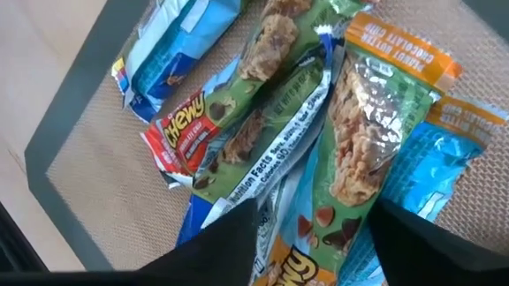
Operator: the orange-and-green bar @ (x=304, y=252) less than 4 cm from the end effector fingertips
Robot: Yes.
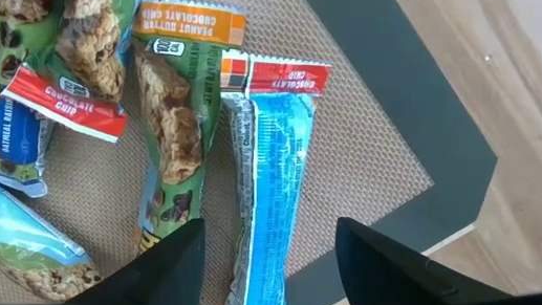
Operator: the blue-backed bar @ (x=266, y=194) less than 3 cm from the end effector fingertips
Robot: Yes.
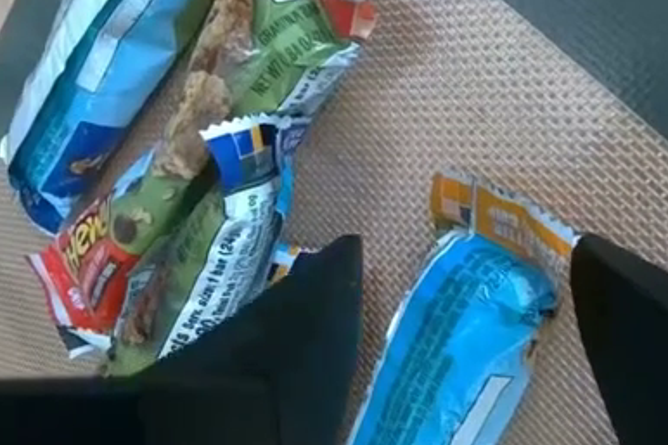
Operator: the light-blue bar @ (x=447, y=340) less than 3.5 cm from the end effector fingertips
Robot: Yes.
